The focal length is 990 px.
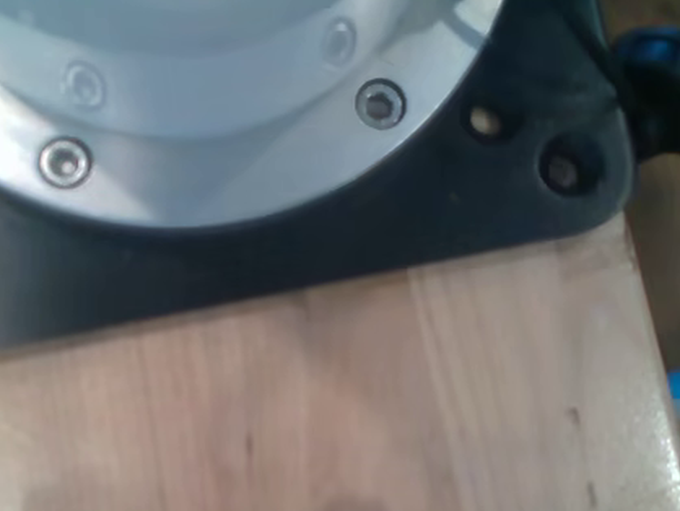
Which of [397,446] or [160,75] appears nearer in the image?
[160,75]

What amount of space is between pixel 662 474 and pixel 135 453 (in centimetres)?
9.7

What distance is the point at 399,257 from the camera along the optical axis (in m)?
0.182

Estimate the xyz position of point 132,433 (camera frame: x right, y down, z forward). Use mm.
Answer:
(-37, 32, 176)

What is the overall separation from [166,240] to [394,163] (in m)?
0.041

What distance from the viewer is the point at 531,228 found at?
0.185 metres

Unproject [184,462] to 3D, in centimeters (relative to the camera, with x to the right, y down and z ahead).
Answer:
(-2.8, 3.7, 17.6)

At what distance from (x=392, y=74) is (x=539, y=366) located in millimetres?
70

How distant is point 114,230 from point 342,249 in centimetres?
3.8

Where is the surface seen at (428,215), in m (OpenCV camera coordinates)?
(0.015, -0.007, 0.169)

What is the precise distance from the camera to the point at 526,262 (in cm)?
18.8

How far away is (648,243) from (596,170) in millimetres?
865

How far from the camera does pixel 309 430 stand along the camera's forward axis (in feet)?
0.590

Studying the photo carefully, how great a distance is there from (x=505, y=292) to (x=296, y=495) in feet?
0.177

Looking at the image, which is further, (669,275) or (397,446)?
(669,275)

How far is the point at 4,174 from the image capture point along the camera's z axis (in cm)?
15.9

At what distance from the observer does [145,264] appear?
16.0 cm

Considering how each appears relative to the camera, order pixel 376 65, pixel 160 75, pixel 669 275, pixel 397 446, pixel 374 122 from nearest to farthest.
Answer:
pixel 160 75 < pixel 376 65 < pixel 374 122 < pixel 397 446 < pixel 669 275

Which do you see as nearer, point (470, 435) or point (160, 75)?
point (160, 75)

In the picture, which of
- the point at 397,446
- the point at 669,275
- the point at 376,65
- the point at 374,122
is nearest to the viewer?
the point at 376,65

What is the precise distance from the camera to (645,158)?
19.5 cm

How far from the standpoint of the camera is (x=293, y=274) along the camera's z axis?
0.533 ft

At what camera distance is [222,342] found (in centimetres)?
18.0
